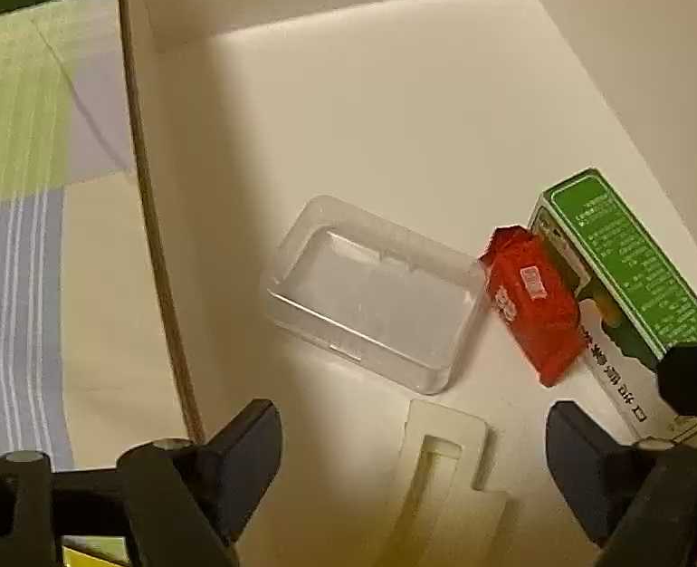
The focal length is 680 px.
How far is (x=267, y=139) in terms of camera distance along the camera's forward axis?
343 millimetres

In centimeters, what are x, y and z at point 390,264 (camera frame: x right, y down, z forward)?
(1.9, -0.9, 31.0)

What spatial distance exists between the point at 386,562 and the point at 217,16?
0.980ft

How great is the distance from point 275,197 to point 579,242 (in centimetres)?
14.8

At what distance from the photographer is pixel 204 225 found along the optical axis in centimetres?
31.7

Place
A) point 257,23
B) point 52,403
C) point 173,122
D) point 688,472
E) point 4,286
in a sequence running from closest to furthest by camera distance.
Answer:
point 688,472 < point 52,403 < point 4,286 < point 173,122 < point 257,23

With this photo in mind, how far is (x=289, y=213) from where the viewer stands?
1.058ft

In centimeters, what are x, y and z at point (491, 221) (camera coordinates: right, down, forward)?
(6.9, -3.0, 32.2)

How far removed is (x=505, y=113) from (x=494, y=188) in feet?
0.17

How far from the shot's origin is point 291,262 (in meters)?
0.31

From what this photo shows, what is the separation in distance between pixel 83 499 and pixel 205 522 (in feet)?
0.07

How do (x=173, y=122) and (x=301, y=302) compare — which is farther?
(x=173, y=122)

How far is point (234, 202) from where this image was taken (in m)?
0.32

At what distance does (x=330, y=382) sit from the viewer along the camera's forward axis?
0.936ft

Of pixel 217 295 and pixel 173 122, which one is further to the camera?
pixel 173 122

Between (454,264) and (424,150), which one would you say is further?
(424,150)

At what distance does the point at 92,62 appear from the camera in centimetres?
37.2

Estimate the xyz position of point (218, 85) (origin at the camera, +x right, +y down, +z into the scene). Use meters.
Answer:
(-0.073, -0.108, 0.358)

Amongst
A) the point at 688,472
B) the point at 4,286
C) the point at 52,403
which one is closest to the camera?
the point at 688,472

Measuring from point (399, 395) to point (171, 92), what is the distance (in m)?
0.21

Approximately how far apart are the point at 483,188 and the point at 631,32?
4.61 inches

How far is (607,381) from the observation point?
0.27 metres

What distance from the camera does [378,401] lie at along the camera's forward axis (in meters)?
0.28
